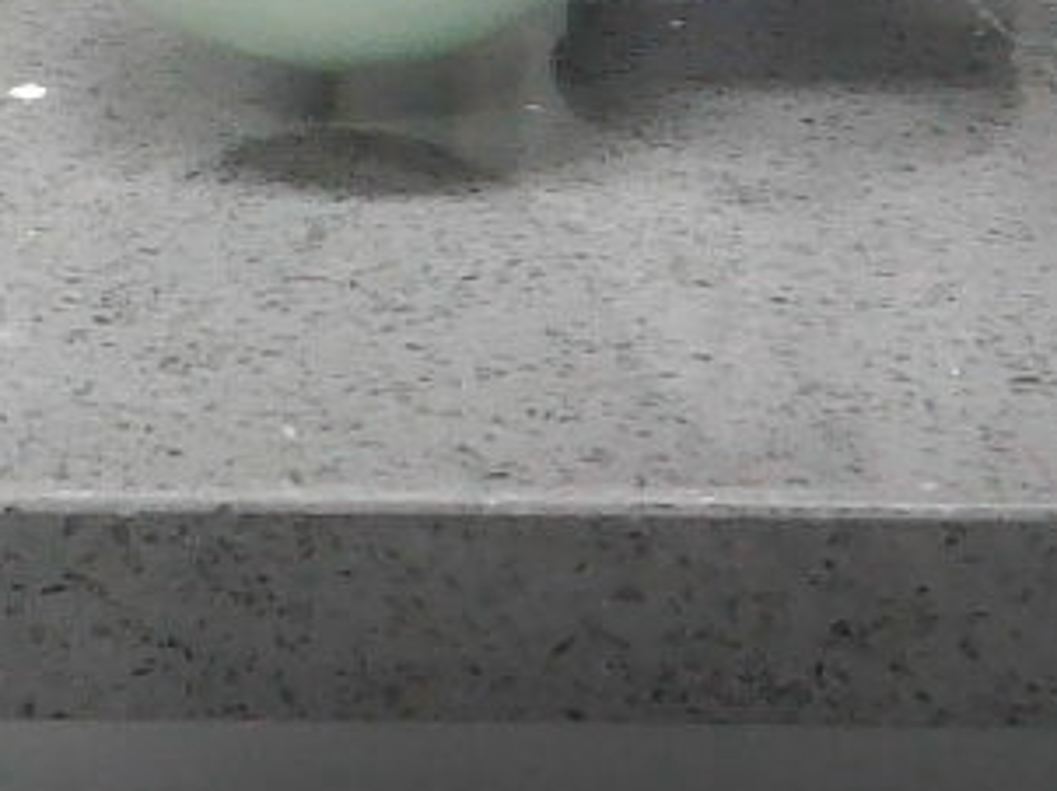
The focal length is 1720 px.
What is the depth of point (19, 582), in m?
0.248
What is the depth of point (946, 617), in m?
0.250
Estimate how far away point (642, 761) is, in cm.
28.6
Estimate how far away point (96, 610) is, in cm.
25.0
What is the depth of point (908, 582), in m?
0.248
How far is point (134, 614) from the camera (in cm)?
25.0
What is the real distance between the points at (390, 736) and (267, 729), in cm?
2.0
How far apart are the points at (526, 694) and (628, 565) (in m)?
0.026
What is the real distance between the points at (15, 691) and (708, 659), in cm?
10.2
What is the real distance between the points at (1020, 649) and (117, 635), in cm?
13.2
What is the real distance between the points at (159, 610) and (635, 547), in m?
0.069
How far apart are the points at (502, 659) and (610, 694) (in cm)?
1.7
